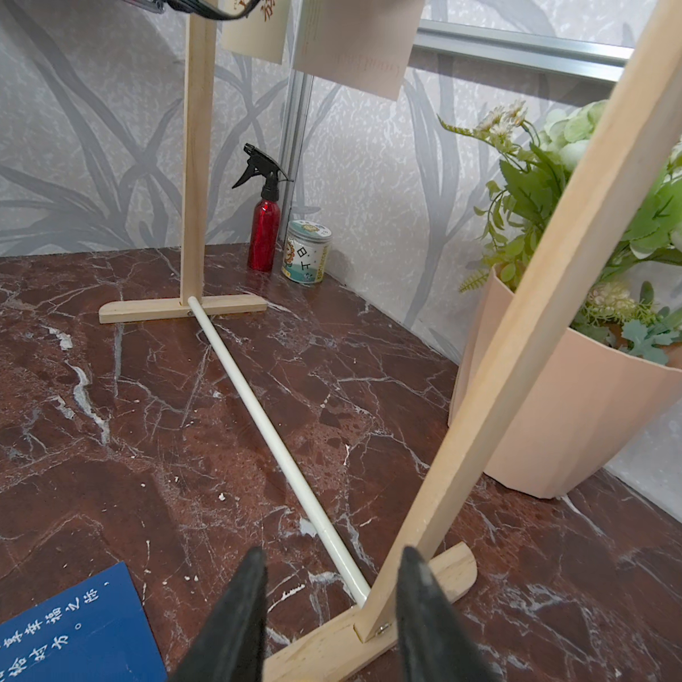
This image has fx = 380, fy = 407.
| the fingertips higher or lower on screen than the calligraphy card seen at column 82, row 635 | higher |
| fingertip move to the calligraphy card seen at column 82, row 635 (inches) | 5.9 left, 6.4 down, 2.7 forward |
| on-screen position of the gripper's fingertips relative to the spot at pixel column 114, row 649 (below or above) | above |
